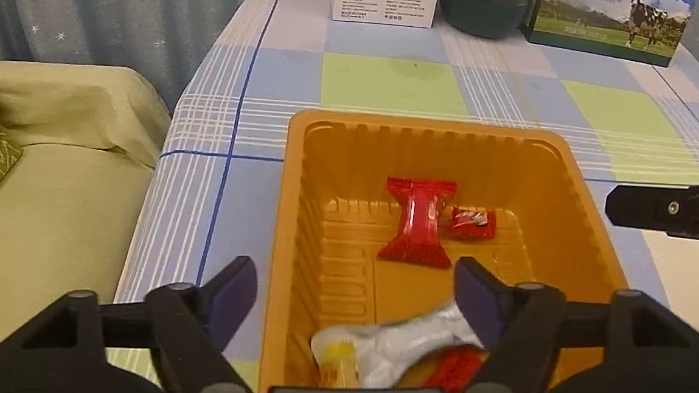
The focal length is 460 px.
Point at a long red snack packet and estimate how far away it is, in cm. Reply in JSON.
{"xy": [418, 223], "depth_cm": 30.8}
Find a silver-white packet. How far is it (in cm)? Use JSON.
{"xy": [399, 342], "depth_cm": 23.9}
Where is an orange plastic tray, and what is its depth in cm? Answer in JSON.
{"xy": [573, 190], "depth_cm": 30.1}
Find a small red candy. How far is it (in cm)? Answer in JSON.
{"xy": [472, 223], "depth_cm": 33.1}
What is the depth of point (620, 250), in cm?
34.1
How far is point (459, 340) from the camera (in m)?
0.252
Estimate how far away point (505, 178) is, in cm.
34.8
